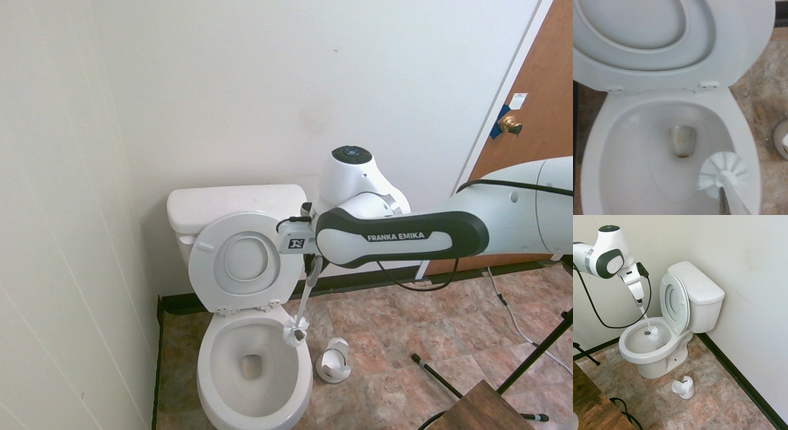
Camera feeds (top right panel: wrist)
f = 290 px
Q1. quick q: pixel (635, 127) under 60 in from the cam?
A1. Yes

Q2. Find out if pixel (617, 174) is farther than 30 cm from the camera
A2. Yes

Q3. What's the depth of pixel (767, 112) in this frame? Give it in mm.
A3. ~933 mm

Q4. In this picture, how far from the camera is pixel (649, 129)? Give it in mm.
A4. ~763 mm

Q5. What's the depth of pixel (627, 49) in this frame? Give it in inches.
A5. ~17.9 in

